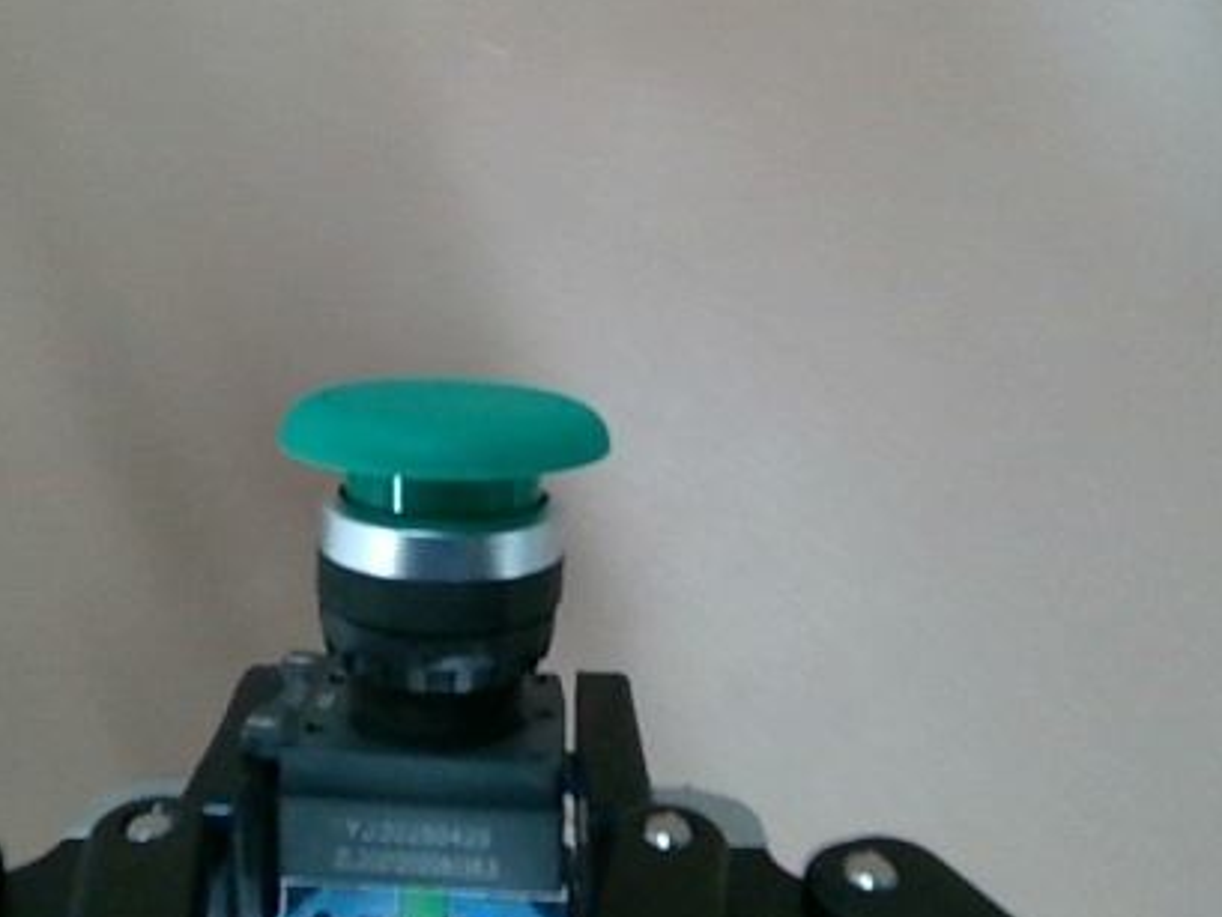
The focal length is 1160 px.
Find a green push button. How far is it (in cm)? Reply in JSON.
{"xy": [431, 449], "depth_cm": 12.5}
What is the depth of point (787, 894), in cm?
11.3
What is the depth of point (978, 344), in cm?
32.6
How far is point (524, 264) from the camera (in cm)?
33.0
